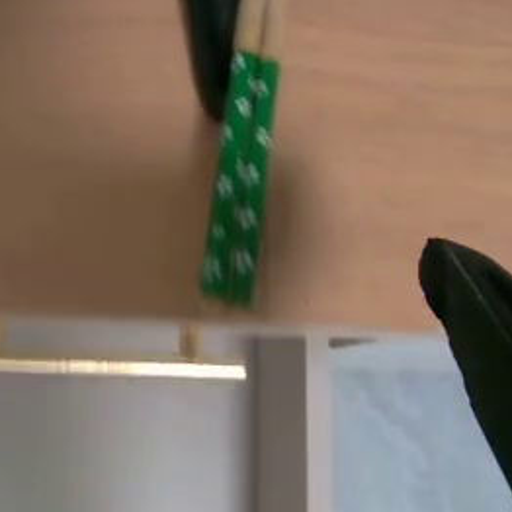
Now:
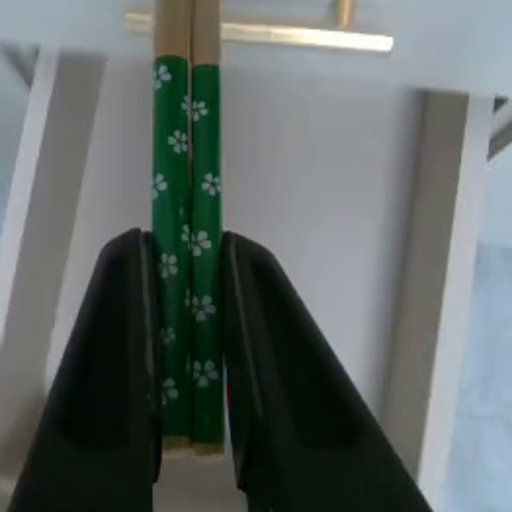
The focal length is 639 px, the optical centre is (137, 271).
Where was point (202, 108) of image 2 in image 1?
moved
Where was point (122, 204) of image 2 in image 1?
out of view
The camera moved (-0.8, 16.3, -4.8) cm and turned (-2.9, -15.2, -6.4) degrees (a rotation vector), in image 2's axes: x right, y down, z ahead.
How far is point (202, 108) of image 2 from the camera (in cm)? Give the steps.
Match in image 1: it moved, so can't triangulate
Estimated depth: about 15.2 cm
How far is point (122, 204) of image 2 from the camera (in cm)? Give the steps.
Match in image 1: out of view, so can't triangulate
Estimated depth: about 66.0 cm
